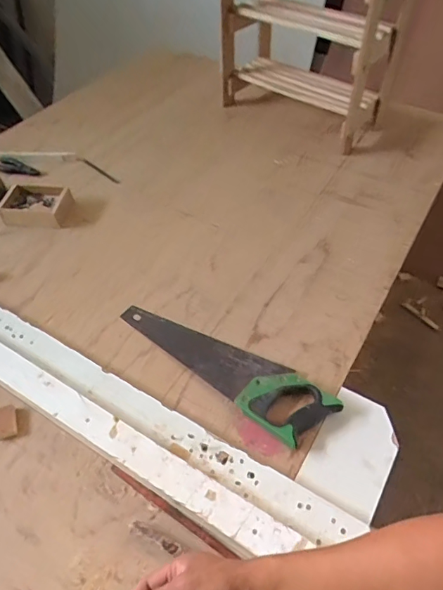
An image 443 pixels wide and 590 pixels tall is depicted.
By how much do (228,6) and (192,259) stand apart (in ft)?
2.86

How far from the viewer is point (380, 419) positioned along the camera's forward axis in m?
0.74

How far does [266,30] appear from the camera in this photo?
1.38m

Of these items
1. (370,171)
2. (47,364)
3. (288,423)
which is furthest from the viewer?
(370,171)

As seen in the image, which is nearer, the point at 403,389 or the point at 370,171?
the point at 370,171

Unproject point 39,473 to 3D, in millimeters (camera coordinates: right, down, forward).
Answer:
(-280, 276, 693)

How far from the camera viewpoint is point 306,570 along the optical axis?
0.43 m

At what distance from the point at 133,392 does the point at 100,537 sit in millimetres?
220

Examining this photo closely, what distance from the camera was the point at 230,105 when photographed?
150.0 cm

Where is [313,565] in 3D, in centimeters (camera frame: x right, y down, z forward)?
(8.9, 26.3, 43.7)

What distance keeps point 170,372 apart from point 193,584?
406mm

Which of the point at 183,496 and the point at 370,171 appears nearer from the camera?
the point at 183,496

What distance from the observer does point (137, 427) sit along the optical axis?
2.377 feet

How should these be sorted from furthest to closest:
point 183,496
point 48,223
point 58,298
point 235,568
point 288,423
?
1. point 48,223
2. point 58,298
3. point 288,423
4. point 183,496
5. point 235,568

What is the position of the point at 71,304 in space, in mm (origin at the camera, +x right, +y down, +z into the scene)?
(-309, 20, 925)

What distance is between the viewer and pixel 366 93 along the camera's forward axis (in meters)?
1.25

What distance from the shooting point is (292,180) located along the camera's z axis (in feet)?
3.85

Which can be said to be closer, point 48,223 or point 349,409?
point 349,409

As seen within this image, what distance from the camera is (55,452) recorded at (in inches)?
28.23

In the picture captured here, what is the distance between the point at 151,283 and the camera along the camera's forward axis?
97.5 cm

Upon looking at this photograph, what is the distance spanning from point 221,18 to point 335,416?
1182mm

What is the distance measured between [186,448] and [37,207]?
69.9 centimetres

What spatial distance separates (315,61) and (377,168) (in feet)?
3.15
